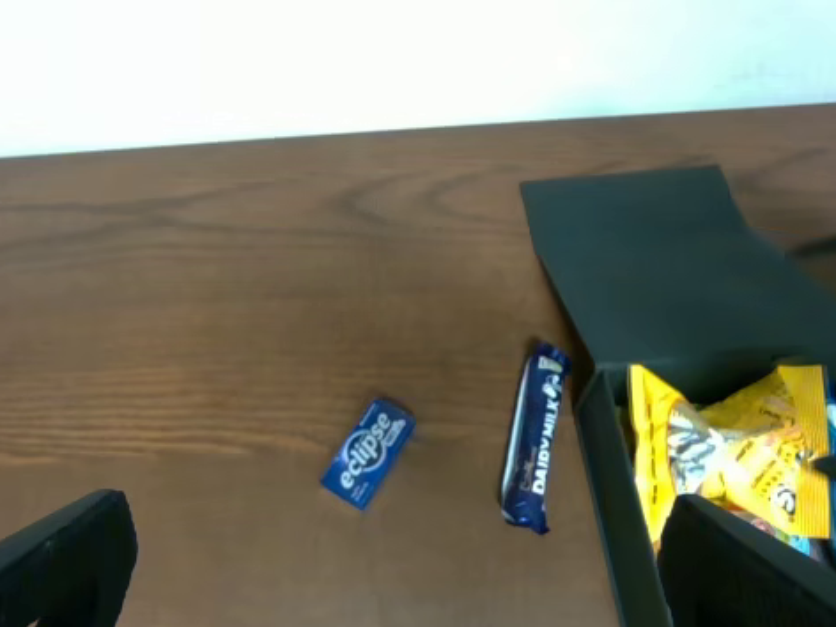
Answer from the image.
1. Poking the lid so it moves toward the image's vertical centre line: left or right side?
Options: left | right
right
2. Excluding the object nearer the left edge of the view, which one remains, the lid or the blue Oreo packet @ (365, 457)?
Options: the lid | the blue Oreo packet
the lid
